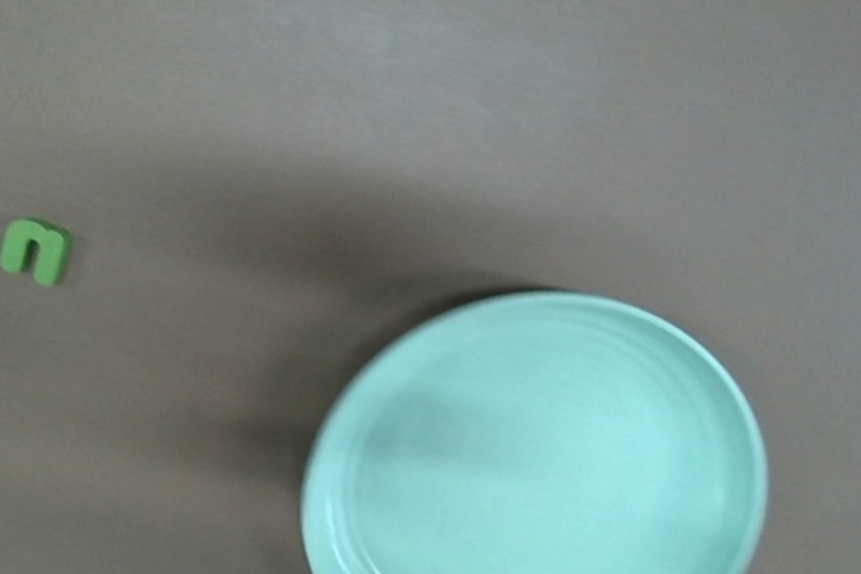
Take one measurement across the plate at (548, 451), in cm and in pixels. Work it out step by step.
True size: about 19.8 cm
Edges: (304, 527), (766, 459)
Size in pixels = sqrt((766 - 304)^2 + (527 - 459)^2) = 467 px
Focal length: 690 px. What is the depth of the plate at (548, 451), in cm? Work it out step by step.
Distance = focal length * true size / size in pixels = 690 * 19.8 / 467 = 29.3 cm
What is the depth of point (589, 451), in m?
0.313
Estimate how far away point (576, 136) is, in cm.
27.2
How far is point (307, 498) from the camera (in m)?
0.293
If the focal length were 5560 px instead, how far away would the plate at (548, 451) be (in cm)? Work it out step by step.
Distance = focal length * true size / size in pixels = 5560 * 19.8 / 467 = 235.7 cm
